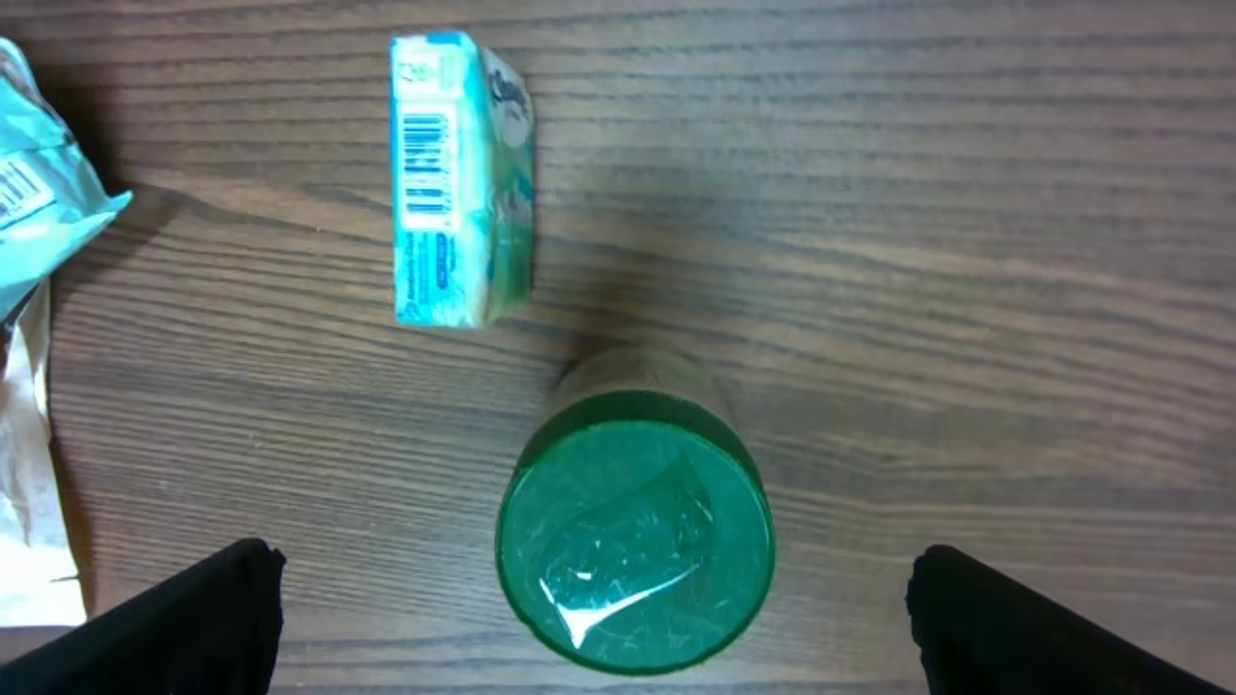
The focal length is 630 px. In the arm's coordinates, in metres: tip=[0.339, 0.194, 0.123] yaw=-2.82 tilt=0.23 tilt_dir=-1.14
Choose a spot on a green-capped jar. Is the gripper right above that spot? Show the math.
Green-capped jar: at (634, 531)
Where the gripper would land: (617, 461)
Gap right in the picture ≈ 0.004 m
Gap up in the picture ≈ -0.017 m
Picture right, in the arm's axes = (cos(yaw), sin(yaw)) = (cos(-2.82), sin(-2.82)) = (-0.949, -0.316)
Picture up, in the arm's axes = (-sin(yaw), cos(yaw)) = (0.316, -0.949)
Move = gap right × picture right + gap up × picture up = 0.004 × (-0.949, -0.316) + (-0.017) × (0.316, -0.949) = (-0.009, 0.015) m
New position = tip + move = (0.339, 0.194) + (-0.009, 0.015) = (0.330, 0.209) m
Distance to move = √((-0.009)² + 0.015²) = 0.017 m
Lined up (within 0.02 m)? 0.017 < 0.02, so yes
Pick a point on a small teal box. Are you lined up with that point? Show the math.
Small teal box: at (460, 178)
Where the gripper would land: (617, 461)
Gap right in the picture ≈ -0.040 m
Gap up in the picture ≈ 0.063 m
Picture right, in the arm's axes = (cos(yaw), sin(yaw)) = (cos(-2.82), sin(-2.82)) = (-0.949, -0.316)
Picture up, in the arm's axes = (-sin(yaw), cos(yaw)) = (0.316, -0.949)
Move = gap right × picture right + gap up × picture up = -0.040 × (-0.949, -0.316) + 0.063 × (0.316, -0.949) = (0.058, -0.047) m
New position = tip + move = (0.339, 0.194) + (0.058, -0.047) = (0.397, 0.147) m
Distance to move = √(0.058² + (-0.047)²) = 0.075 m
Lined up (within 0.02 m)? 0.075 ≥ 0.02, so no
